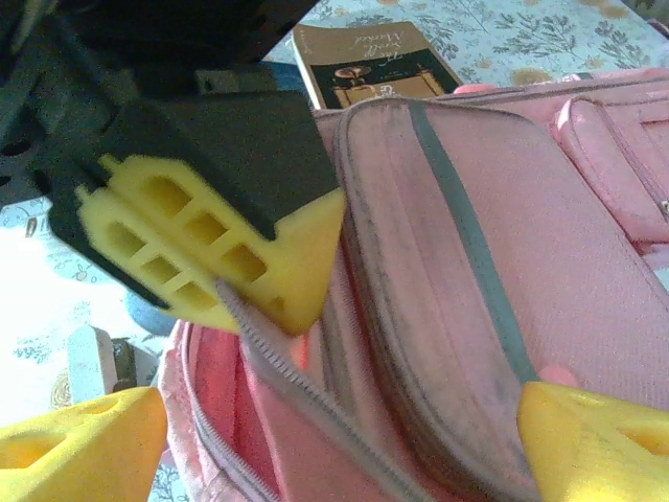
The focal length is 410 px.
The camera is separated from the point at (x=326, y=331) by 0.130 m.
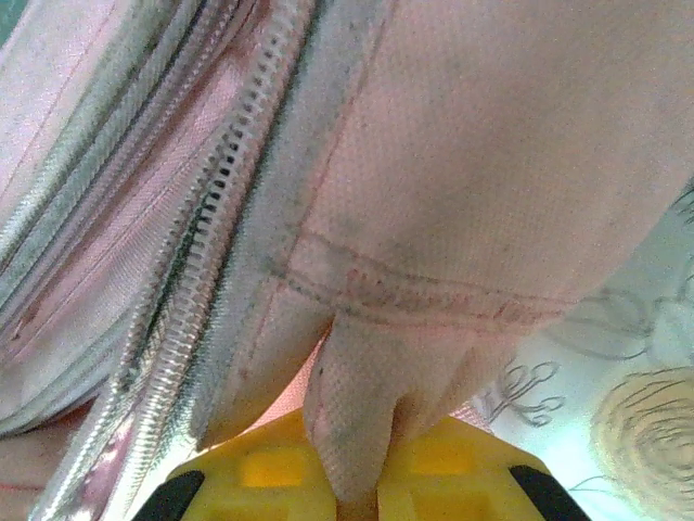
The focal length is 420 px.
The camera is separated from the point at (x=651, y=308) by 0.097 m.
